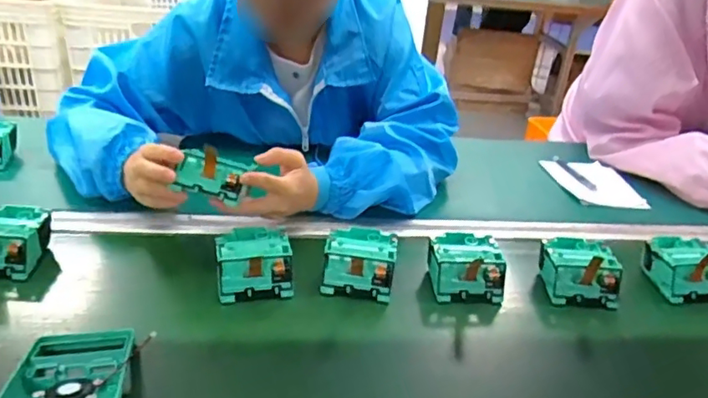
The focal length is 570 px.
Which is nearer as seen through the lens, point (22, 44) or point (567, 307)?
point (567, 307)

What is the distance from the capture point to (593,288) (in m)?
0.611

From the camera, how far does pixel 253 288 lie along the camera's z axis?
0.569m

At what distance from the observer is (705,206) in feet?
2.703

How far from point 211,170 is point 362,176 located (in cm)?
19.5

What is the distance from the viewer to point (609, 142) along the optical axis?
0.928 m

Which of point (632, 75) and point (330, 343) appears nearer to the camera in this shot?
point (330, 343)

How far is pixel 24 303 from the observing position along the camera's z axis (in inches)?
21.65

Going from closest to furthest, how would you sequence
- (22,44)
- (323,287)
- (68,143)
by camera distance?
(323,287), (68,143), (22,44)

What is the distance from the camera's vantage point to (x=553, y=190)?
86.9cm

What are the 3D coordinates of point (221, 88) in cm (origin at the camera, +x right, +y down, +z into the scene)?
(-18.3, -15.3, 78.8)

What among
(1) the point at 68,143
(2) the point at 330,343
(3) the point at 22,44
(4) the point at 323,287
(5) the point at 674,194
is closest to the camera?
(2) the point at 330,343

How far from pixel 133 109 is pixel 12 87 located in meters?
0.980

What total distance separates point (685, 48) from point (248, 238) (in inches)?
28.51

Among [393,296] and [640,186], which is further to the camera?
[640,186]

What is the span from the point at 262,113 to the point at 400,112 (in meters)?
0.203

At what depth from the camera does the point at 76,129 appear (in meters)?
0.708

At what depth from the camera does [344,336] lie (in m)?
0.554

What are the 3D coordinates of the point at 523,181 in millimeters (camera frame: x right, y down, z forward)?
(272, -29, 916)

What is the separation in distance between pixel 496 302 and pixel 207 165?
1.090 ft

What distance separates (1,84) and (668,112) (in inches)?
62.08

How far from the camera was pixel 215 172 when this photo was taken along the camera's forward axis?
0.589 meters

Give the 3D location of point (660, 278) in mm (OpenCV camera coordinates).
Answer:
(343, 89, 638)
